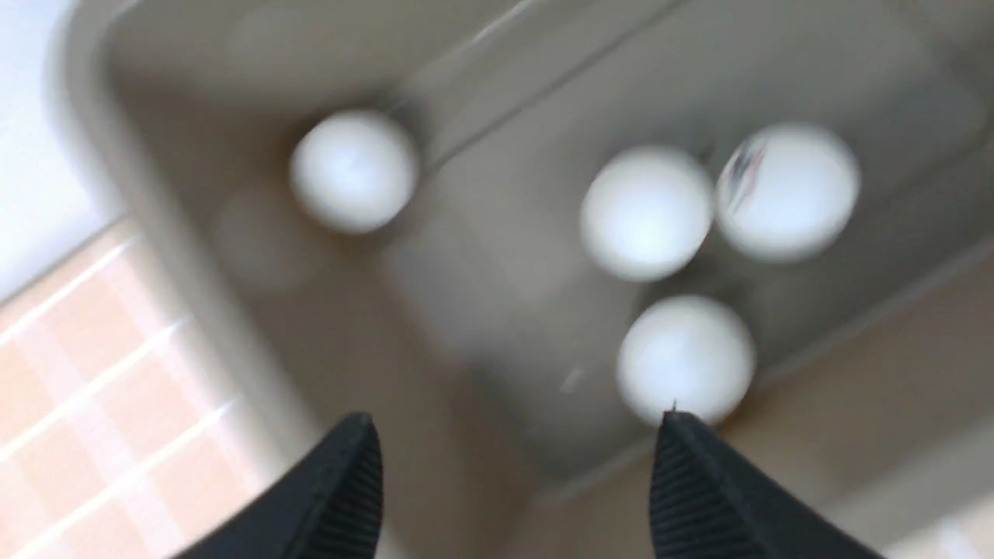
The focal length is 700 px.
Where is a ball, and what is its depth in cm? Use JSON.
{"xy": [647, 210], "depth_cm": 20.9}
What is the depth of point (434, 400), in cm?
23.5
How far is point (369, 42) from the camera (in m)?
0.238
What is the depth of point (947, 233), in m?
0.229
